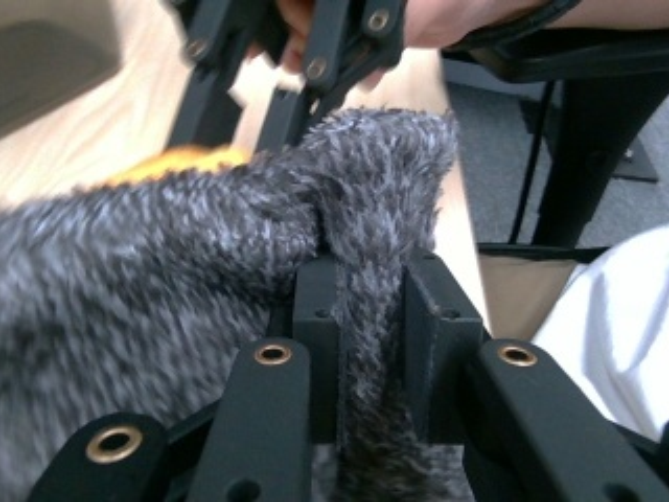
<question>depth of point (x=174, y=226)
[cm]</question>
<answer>about 10.6 cm</answer>
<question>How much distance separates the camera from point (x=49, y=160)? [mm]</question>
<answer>about 286 mm</answer>
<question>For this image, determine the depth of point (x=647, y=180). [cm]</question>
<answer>about 128.7 cm</answer>
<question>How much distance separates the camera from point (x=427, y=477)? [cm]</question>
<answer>about 9.3 cm</answer>
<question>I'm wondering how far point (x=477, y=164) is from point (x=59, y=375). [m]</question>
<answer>about 1.340 m</answer>
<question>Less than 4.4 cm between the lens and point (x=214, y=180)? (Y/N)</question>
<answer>N</answer>
